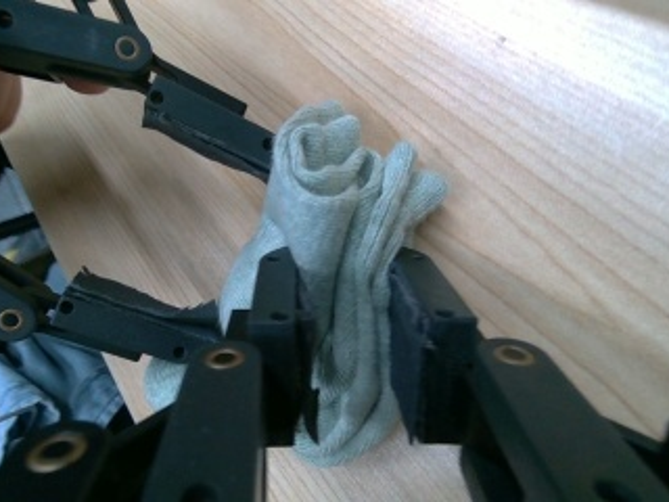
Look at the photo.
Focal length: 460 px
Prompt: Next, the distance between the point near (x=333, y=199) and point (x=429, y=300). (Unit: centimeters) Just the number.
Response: 2.6

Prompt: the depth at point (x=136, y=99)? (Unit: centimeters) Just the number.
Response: 18.8

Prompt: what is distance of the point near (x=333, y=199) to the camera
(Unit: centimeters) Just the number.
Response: 8.5

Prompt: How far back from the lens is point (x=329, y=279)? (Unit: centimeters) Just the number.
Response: 8.9

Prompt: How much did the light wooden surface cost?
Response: Can't tell from the photo.

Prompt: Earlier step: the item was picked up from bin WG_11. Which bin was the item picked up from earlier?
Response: Bin WG_11

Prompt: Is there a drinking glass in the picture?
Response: No, there isn't one.

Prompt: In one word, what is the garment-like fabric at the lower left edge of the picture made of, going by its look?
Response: Denim

